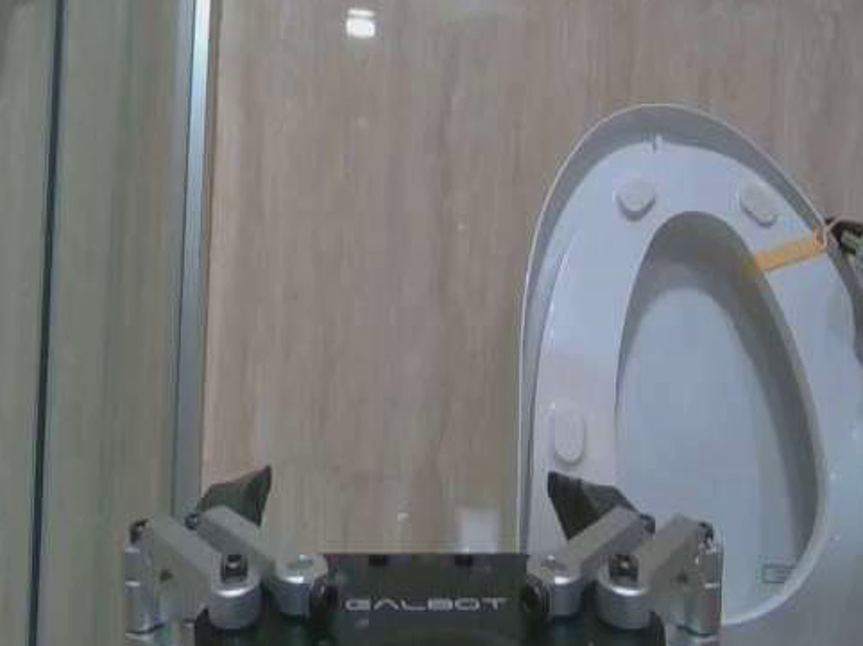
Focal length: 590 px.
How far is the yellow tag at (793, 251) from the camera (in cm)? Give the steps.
Actual span ≈ 8.0 cm
Edges: (757, 266), (826, 239)
Apparent span = √((826 − 757)² + (266 − 239)²) = 74 px
Depth = focal length × actual span / apparent span = 590 × 8.0 / 74 = 63.8 cm
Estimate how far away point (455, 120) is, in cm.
88.2
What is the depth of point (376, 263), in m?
0.863
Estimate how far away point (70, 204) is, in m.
0.509
